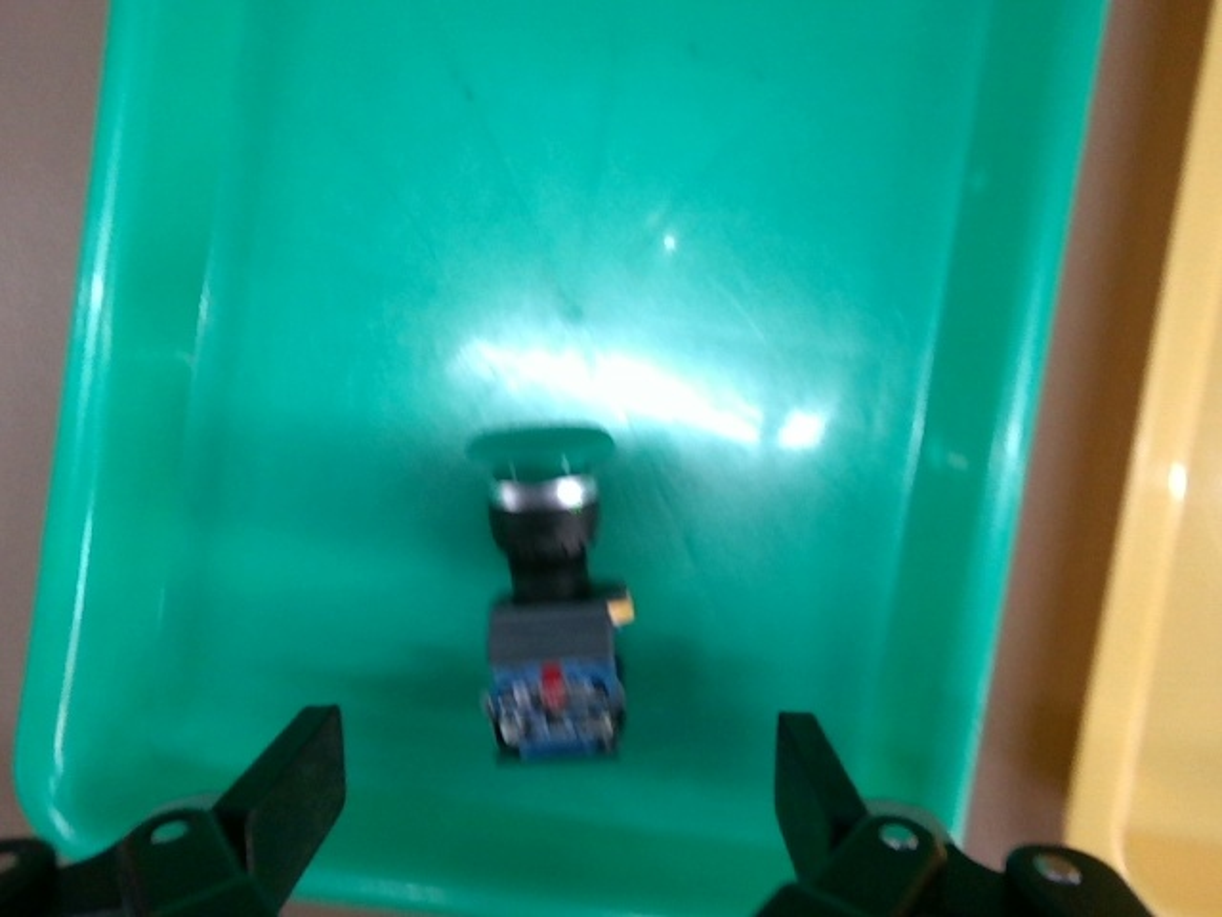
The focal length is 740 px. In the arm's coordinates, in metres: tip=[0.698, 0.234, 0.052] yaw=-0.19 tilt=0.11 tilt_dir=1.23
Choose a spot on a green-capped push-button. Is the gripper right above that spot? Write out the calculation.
Green-capped push-button: pixel (550, 614)
Going straight down, the gripper lands at: (571, 691)
Offset right in the image ~ -0.005 m
Offset up in the image ~ 0.019 m
Image right, in the arm's axes = (cos(yaw), sin(yaw)) = (cos(-0.19), sin(-0.19)) = (0.982, -0.189)
Image up, in the arm's axes = (-sin(yaw), cos(yaw)) = (0.189, 0.982)
Move = offset right * image right + offset up * image up = -0.005 * (0.982, -0.189) + 0.019 * (0.189, 0.982) = (-0.001, 0.020) m
New position = tip + move = (0.698, 0.234) + (-0.001, 0.020) = (0.697, 0.254) m
Distance to move = sqrt((-0.001)**2 + 0.020**2) = 0.02002 m
Lined up (within 0.02 m)? 0.02002 >= 0.02, so no
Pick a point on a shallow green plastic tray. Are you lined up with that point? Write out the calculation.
Shallow green plastic tray: pixel (919, 383)
Going straight down, the gripper lands at: (571, 691)
Offset right in the image ~ 0.103 m
Offset up in the image ~ 0.081 m
Image right, in the arm's axes = (cos(yaw), sin(yaw)) = (cos(-0.19), sin(-0.19)) = (0.982, -0.189)
Image up, in the arm's axes = (-sin(yaw), cos(yaw)) = (0.189, 0.982)
Move = offset right * image right + offset up * image up = 0.103 * (0.982, -0.189) + 0.081 * (0.189, 0.982) = (0.116, 0.060) m
New position = tip + move = (0.698, 0.234) + (0.116, 0.060) = (0.814, 0.294) m
Distance to move = sqrt(0.116**2 + 0.060**2) = 0.131 m
Lined up (within 0.02 m)? 0.131 >= 0.02, so no
